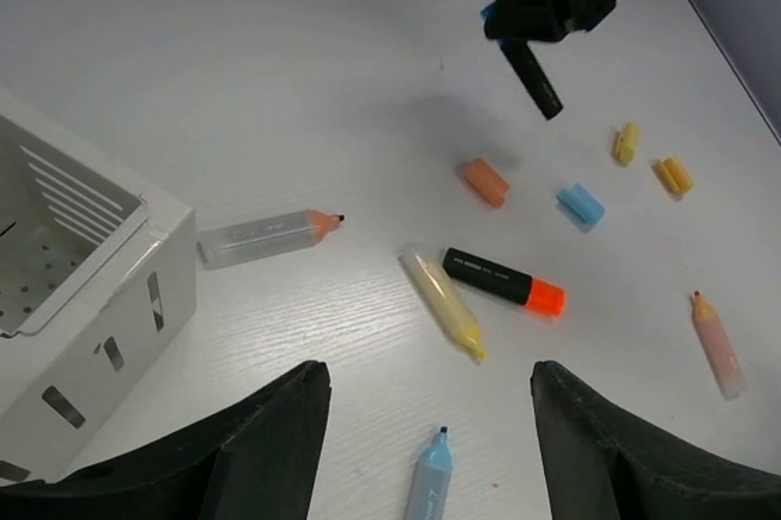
how far to the yellow marker at [435, 285] from the fingertips
Answer in cm.
roughly 27.0 centimetres
What's the forward offset of the orange cap at [547, 299] from the fingertips along the tool axis, in cm?
About 20.7 centimetres along the axis.
I'm aiming for the blue cap at [575, 198]: left or right from here?
Easy: right.
To grab the orange cap at [547, 299], do I steer left or right?
Right, as far as I can tell.
what's the forward distance to the blue cap at [575, 198] from the fingertips along the approach axis
Answer in cm.
Approx. 31.6 centimetres.
